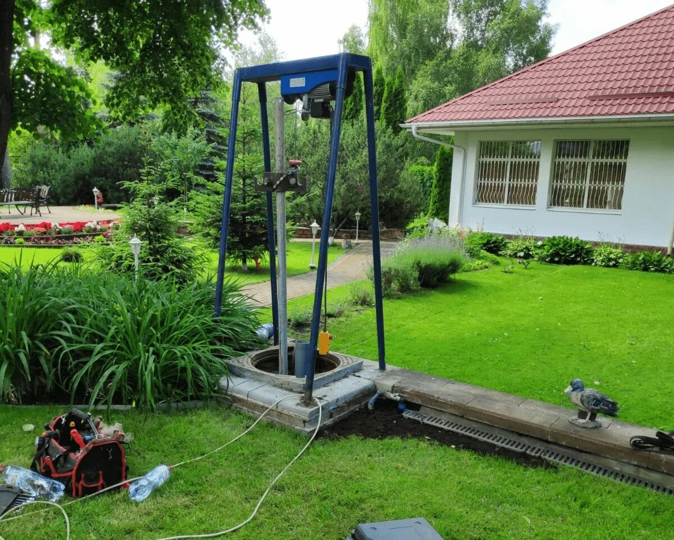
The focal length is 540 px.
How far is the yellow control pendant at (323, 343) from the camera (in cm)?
410.9
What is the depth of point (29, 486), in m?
2.85
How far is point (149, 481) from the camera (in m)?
2.93
